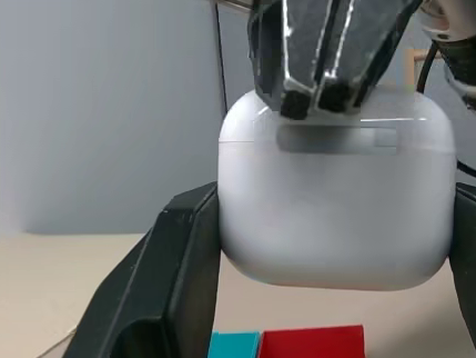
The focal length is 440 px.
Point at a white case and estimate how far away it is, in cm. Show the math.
Position in the image: (340, 201)
Edges: (219, 189), (454, 189)
Size in pixels = 454 - 219 = 235 px
Physical size: about 4.8 cm
Depth = focal length * physical size / size in pixels = 440 * 4.8 / 235 = 9.0 cm
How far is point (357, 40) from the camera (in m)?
0.067
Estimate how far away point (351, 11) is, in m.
0.068
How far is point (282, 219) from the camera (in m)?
0.087
